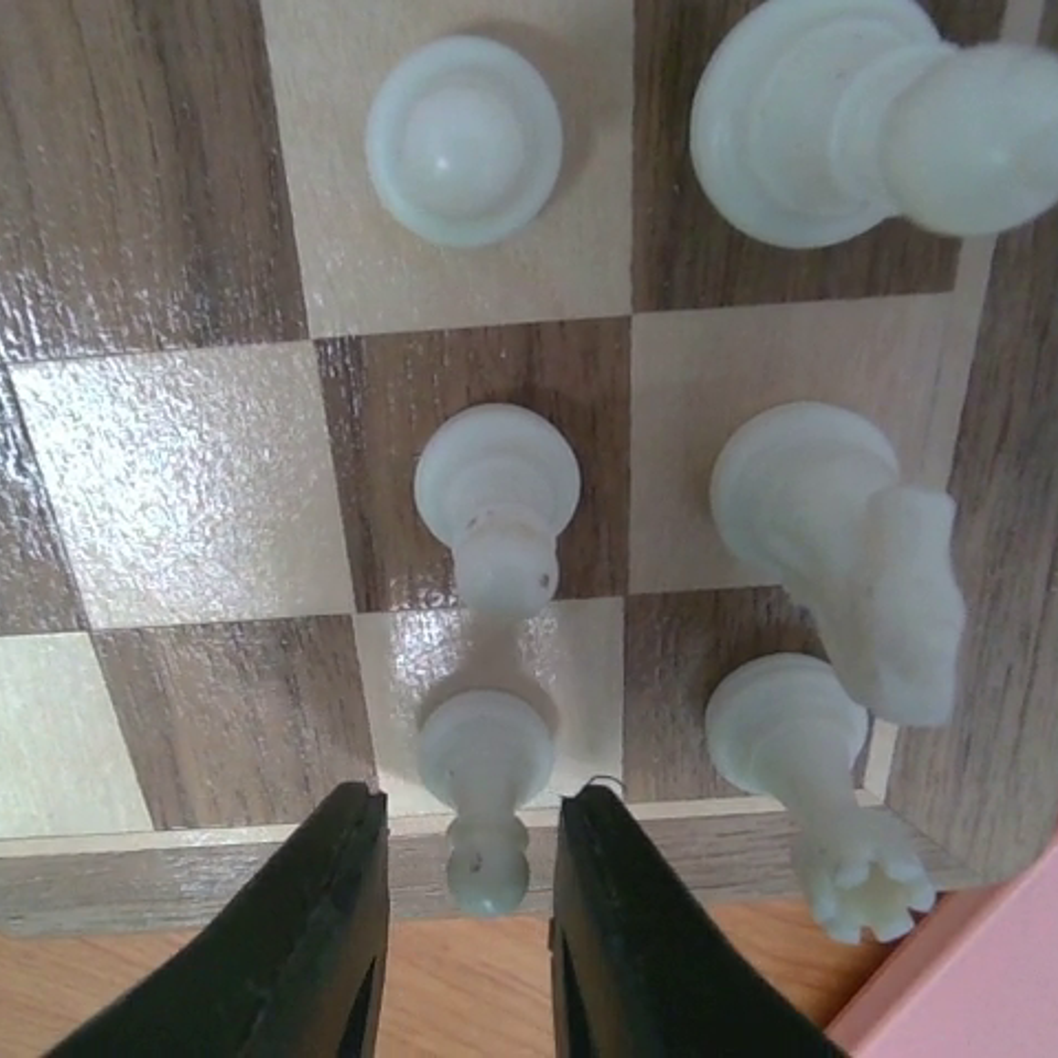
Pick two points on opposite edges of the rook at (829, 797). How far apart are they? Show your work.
Real span: about 3.0 cm
Opposite edges: (742, 665), (913, 924)
Span in pixels = sqrt((913 - 742)^2 + (924 - 665)^2) = 310 px
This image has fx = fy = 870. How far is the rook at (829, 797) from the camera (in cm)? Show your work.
Depth = focal length * real span / span in pixels = 870 * 3.0 / 310 = 8.4 cm
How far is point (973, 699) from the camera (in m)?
0.101
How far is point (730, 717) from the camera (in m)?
0.096
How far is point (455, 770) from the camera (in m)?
0.098
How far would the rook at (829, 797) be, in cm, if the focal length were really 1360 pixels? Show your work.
Depth = focal length * real span / span in pixels = 1360 * 3.0 / 310 = 13.2 cm
